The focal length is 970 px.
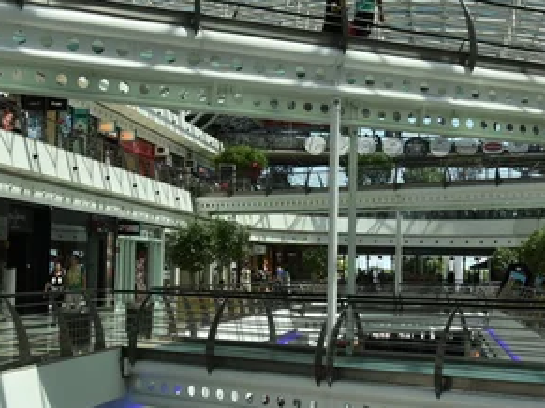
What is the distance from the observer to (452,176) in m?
49.8

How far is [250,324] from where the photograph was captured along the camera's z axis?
1765 cm

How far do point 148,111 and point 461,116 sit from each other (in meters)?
32.6

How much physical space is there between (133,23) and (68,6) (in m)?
0.84

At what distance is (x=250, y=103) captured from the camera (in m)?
14.0

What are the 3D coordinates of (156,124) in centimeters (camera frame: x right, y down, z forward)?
(-557, -384, 4752)

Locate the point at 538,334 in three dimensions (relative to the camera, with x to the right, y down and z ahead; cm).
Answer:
(428, 210, 1543)

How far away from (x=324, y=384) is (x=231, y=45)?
189 inches

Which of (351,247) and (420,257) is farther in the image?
(420,257)

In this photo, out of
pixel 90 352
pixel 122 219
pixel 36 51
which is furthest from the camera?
pixel 122 219

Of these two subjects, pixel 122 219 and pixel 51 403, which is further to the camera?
pixel 122 219

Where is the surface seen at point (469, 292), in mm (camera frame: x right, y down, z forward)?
(7559, 3422, 37022)

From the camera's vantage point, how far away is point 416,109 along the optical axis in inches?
564

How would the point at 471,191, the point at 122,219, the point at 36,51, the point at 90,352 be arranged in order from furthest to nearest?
1. the point at 471,191
2. the point at 122,219
3. the point at 90,352
4. the point at 36,51

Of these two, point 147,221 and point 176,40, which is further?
point 147,221

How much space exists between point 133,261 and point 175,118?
36.7 ft

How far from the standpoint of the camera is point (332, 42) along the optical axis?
44.6ft

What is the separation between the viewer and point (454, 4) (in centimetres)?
4216

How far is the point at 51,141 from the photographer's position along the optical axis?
99.1 feet

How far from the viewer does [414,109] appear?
14.3m

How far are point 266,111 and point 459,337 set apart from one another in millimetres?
4249

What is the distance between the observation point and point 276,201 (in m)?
51.2

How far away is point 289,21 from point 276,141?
32.1 meters
